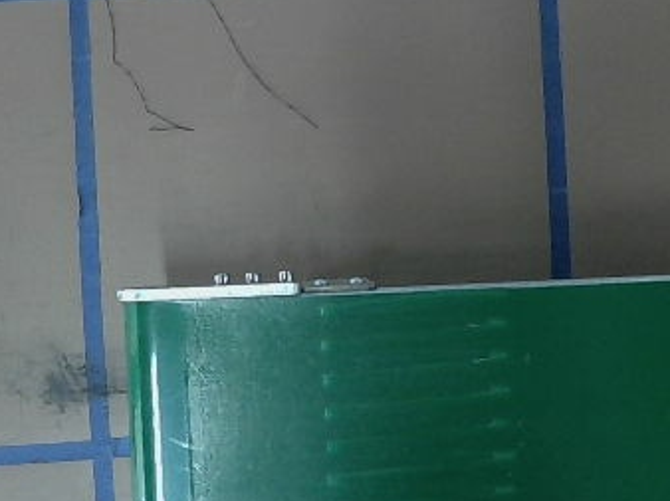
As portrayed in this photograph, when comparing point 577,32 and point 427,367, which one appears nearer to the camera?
point 427,367

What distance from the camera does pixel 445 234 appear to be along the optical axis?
1.563ft

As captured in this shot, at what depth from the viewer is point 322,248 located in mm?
475

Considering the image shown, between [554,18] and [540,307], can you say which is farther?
[554,18]

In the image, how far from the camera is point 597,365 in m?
0.415

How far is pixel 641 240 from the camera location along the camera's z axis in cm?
47.9

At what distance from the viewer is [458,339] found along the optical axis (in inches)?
16.22

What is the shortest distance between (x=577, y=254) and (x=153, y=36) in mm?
246

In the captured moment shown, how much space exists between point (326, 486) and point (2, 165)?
235mm

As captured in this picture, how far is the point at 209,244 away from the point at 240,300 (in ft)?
0.247

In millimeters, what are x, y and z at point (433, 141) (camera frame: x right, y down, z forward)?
(50, -56, 477)

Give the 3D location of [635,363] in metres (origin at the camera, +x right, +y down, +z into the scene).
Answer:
(0.133, 0.050, 0.415)

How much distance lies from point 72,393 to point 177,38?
0.193m

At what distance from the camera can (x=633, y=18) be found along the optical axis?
18.93 inches

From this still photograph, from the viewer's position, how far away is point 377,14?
477 mm

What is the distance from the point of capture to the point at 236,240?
0.473m

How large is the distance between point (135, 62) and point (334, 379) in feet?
0.647

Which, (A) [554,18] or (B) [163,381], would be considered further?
(A) [554,18]

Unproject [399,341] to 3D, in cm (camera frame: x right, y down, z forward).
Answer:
(2.9, 4.1, 41.1)

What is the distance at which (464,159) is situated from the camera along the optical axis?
47.7 cm

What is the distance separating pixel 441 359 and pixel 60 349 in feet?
0.653
